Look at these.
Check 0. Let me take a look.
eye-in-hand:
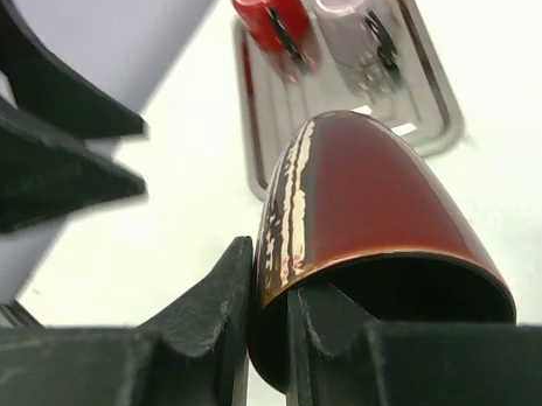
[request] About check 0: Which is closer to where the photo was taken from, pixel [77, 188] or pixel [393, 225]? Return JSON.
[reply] {"estimate": "pixel [393, 225]"}
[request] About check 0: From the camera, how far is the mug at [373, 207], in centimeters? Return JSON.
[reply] {"estimate_cm": 11.0}
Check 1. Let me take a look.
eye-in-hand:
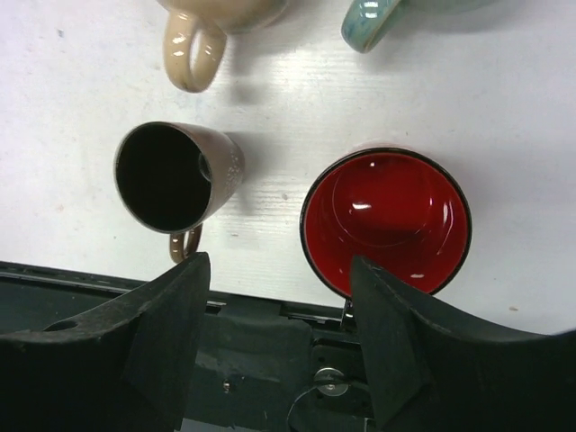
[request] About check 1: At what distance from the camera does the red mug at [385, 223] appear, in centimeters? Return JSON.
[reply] {"estimate_cm": 26.6}
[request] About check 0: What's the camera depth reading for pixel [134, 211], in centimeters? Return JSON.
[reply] {"estimate_cm": 65.0}
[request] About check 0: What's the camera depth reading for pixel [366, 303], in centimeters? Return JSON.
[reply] {"estimate_cm": 15.6}
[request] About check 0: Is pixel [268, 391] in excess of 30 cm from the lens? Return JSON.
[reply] {"estimate": true}
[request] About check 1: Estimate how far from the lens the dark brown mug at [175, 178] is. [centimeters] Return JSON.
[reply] {"estimate_cm": 26.3}
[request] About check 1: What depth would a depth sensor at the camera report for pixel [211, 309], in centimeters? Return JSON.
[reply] {"estimate_cm": 33.4}
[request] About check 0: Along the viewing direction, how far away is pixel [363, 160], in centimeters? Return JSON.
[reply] {"estimate_cm": 13.1}
